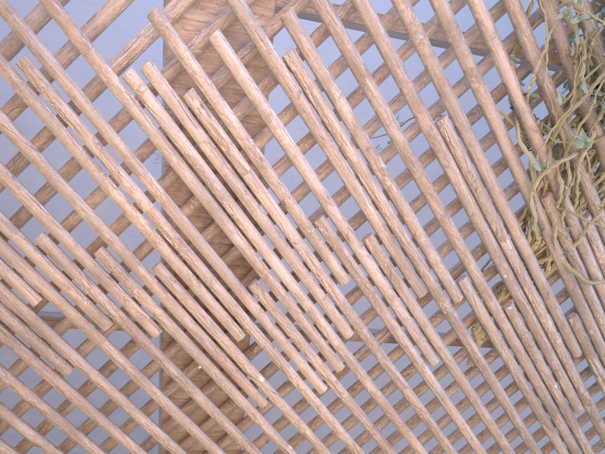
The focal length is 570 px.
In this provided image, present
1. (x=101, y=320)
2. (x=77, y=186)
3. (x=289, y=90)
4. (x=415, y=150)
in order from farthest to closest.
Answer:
(x=415, y=150) → (x=77, y=186) → (x=289, y=90) → (x=101, y=320)

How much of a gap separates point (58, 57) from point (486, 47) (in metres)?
1.07

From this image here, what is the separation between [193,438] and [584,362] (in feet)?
9.00

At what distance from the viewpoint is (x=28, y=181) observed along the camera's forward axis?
290 cm

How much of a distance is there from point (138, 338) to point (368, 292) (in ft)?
2.09

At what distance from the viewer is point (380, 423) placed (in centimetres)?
176

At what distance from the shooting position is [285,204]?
1.57 metres

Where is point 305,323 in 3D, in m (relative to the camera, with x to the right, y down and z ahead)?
(0.01, 0.25, 1.60)

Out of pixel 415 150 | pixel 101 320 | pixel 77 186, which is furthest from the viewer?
pixel 415 150

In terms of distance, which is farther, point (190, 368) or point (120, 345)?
point (120, 345)

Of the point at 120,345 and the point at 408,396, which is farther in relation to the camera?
the point at 120,345

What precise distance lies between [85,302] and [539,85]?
129cm

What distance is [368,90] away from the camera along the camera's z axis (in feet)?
5.26

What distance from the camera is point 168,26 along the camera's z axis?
1.47 meters

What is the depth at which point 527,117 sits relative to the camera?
5.65 ft

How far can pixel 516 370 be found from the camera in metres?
1.80

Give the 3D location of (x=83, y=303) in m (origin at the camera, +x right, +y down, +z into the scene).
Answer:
(-0.54, 0.18, 1.44)

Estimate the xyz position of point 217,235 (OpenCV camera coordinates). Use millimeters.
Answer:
(-224, 24, 1615)

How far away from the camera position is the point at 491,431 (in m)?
1.81

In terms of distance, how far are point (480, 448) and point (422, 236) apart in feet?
2.41

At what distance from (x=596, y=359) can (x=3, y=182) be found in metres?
1.78

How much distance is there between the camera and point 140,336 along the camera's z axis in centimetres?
149

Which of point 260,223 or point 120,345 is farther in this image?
point 120,345
